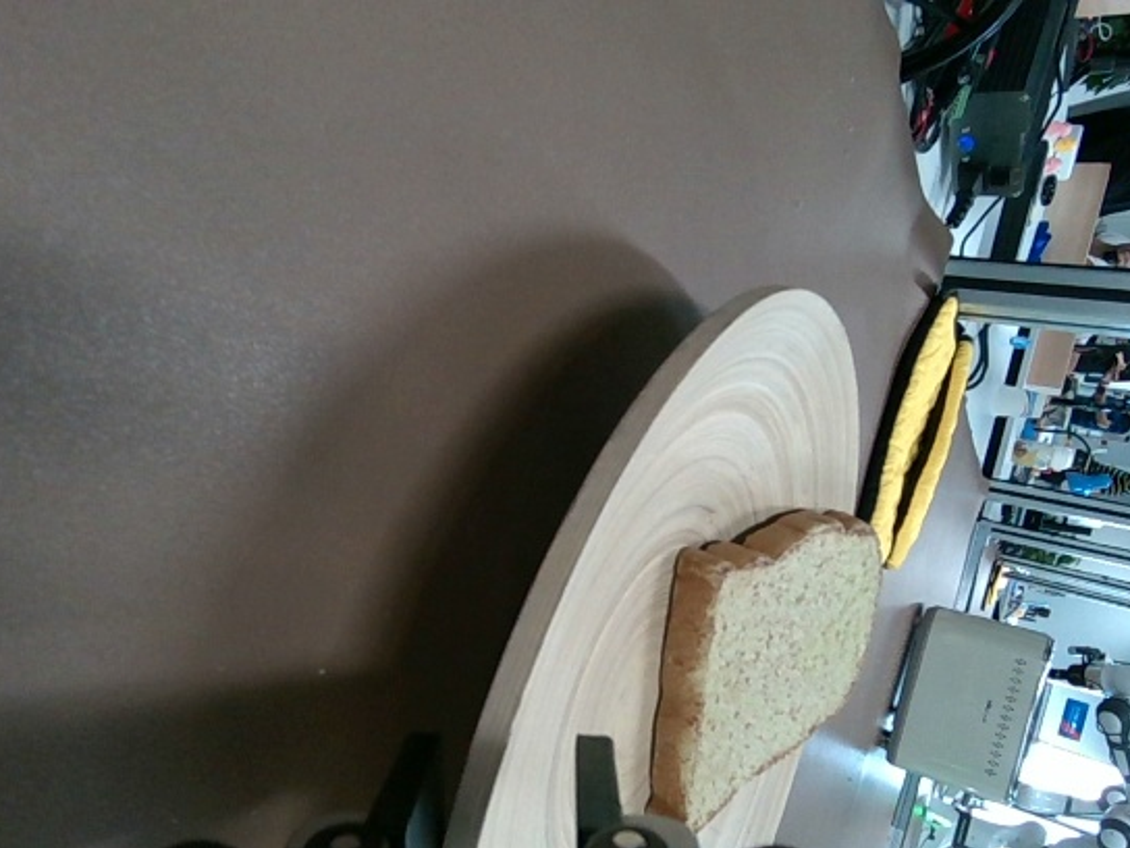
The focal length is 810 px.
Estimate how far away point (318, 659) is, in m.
0.172
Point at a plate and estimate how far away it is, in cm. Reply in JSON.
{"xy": [721, 479], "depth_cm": 28.5}
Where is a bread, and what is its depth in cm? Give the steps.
Pixel: (773, 657)
Edges: (747, 783), (786, 511)
Size in pixels = sqrt((786 - 747)^2 + (783 - 511)^2) = 275 px
True size: about 11.4 cm
Distance = focal length * true size / size in pixels = 810 * 11.4 / 275 = 33.6 cm
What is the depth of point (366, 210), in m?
0.157
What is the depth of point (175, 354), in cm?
13.0
